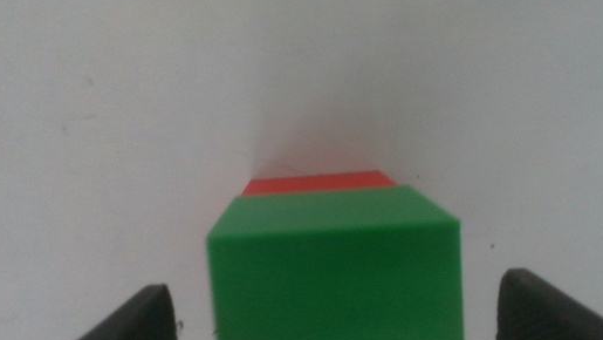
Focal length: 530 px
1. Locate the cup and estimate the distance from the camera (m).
I can't tell, because I don't see any cup.
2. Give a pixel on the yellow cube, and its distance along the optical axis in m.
This photo doesn't show any yellow cube.
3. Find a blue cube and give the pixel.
I can't tell, because I don't see any blue cube.
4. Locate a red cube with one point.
(316, 182)
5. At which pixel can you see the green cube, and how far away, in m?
(337, 287), 0.12 m
